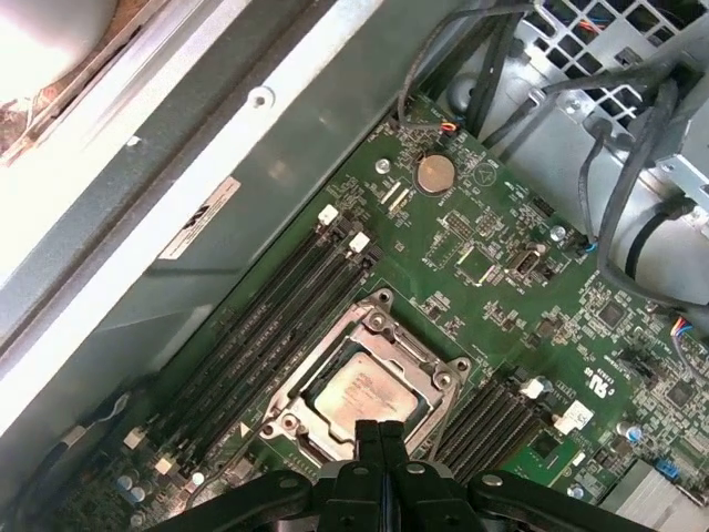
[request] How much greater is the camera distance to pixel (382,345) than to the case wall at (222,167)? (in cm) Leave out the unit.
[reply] 14.2
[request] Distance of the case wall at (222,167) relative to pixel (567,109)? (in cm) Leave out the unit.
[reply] 23.3
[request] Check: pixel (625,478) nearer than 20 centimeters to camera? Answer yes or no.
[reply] no
